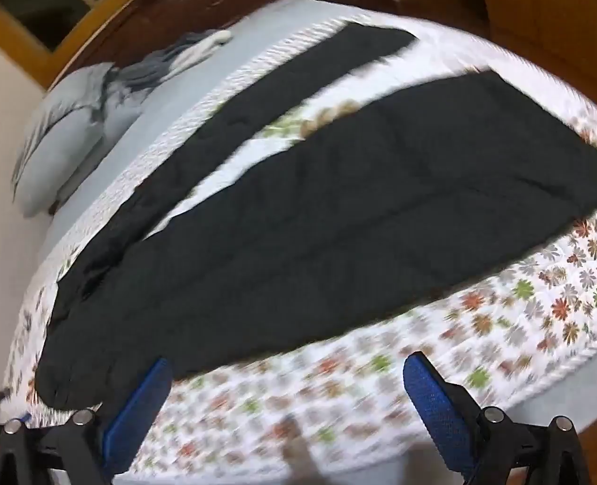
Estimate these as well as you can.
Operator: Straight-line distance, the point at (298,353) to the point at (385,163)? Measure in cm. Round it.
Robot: My estimate is 17cm.
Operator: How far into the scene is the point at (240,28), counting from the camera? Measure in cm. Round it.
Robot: About 119cm from the camera.
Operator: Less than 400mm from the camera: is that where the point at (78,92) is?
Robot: No.
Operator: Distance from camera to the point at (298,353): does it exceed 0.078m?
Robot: Yes.
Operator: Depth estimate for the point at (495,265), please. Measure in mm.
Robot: Looks like 161mm.
